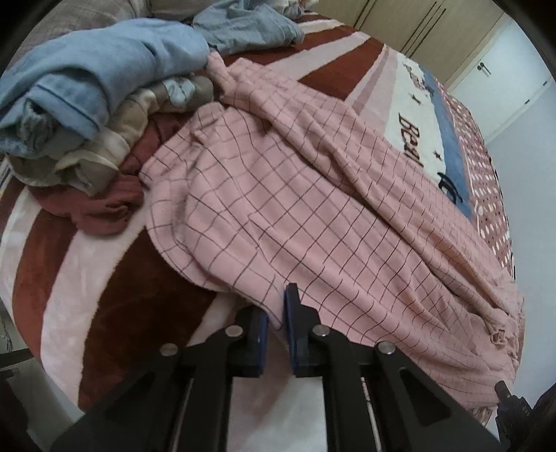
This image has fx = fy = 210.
What is the distance between the camera and the point at (252, 345)? -> Around 0.073 meters.
Tell me the distance from the viewpoint to the point at (122, 316). -> About 0.111 meters from the camera.
Q: distance between the point at (420, 229) and the point at (290, 306)? -> 0.169 meters
Say whether the point at (284, 238) is located less than 0.3 meters from the camera that shot this. -> yes
Do you think the point at (420, 229) or the point at (305, 56) is closer to the camera? -> The point at (420, 229), it seems.
Guess how far the point at (308, 281) is from the lens. -> Depth: 0.146 meters.
Depth of the point at (290, 306) from the viewer? -> Roughly 0.099 meters.
Estimate, in the real 3D scene, the distance from the point at (284, 238) to the point at (305, 56). -> My estimate is 0.389 meters.
